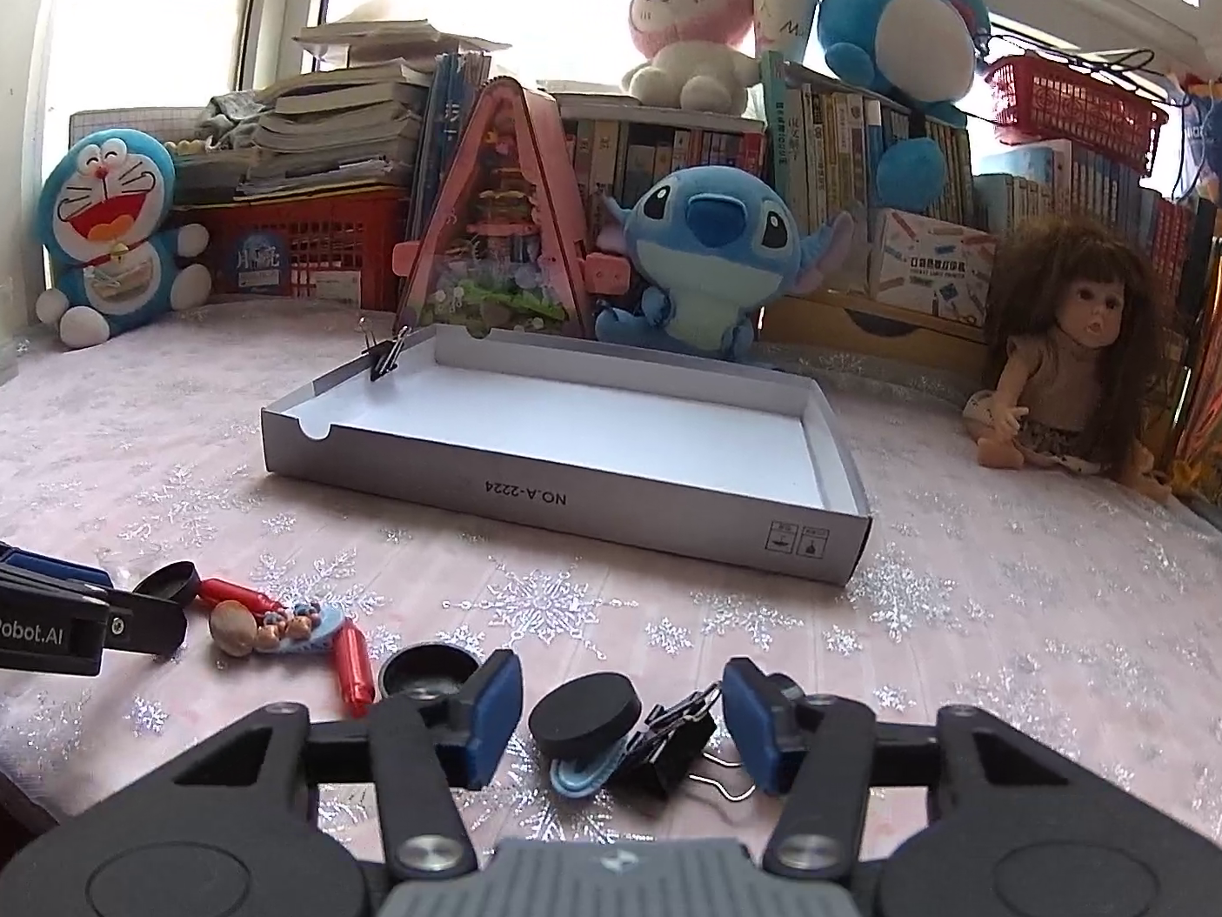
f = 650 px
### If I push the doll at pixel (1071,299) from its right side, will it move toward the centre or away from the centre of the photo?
toward the centre

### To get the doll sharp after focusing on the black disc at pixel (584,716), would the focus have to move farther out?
yes

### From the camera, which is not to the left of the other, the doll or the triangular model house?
the doll

